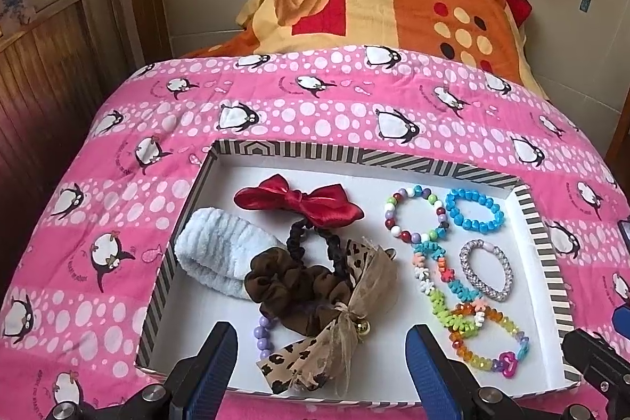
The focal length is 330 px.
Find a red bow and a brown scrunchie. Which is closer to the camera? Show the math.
Red bow: at (298, 203), depth ≈ 27.7 cm
Brown scrunchie: at (287, 288), depth ≈ 21.4 cm
Depths: 21.4 < 27.7
Answer: brown scrunchie
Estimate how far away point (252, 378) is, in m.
0.217
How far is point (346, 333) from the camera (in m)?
0.212
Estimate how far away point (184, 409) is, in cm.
7.2
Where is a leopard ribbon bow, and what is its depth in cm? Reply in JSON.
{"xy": [325, 357], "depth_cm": 19.5}
